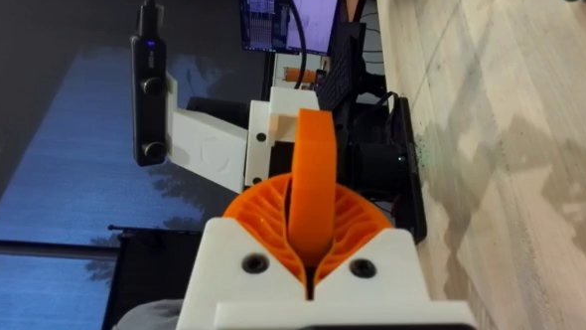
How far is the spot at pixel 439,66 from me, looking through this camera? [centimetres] approx. 39.1 cm
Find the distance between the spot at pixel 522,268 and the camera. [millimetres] approx. 238 mm
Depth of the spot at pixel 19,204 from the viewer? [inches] approx. 81.8 in
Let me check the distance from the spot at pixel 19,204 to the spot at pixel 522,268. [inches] approx. 98.8 in
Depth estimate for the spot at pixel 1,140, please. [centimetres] approx. 216.3 cm
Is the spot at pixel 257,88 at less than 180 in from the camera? yes
